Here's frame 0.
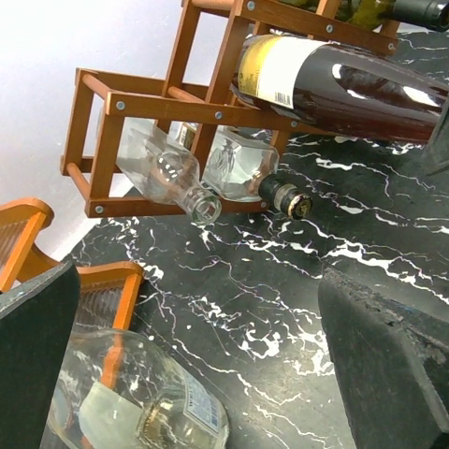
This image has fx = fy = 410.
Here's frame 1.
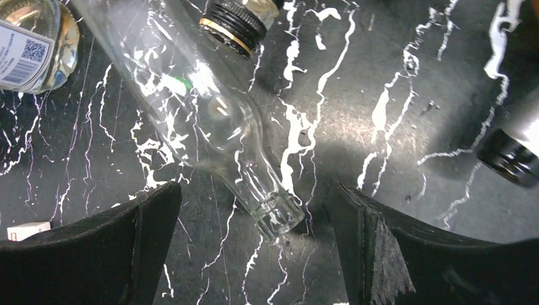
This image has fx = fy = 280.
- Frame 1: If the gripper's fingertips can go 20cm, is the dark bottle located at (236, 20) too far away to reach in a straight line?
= no
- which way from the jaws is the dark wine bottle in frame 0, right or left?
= right
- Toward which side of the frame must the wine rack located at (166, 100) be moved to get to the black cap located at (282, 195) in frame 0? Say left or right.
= right
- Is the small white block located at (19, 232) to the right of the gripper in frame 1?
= no
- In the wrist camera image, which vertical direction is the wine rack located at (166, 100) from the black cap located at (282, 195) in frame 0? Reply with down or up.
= up
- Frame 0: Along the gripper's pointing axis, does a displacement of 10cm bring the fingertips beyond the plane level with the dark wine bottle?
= no
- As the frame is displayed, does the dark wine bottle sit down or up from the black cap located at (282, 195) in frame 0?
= up
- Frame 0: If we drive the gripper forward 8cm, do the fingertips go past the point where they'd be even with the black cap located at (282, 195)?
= no
